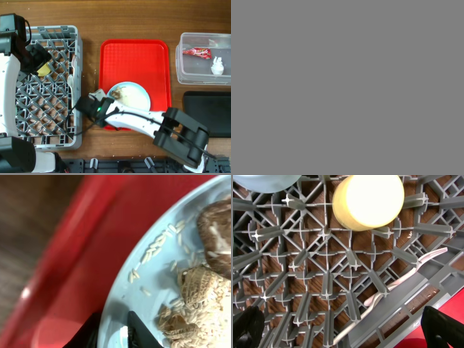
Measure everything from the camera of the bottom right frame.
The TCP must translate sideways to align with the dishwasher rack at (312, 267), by five centimetres left.
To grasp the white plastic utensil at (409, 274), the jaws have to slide right.
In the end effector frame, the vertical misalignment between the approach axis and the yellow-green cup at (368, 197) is five centimetres up.
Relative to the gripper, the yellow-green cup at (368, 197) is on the right.
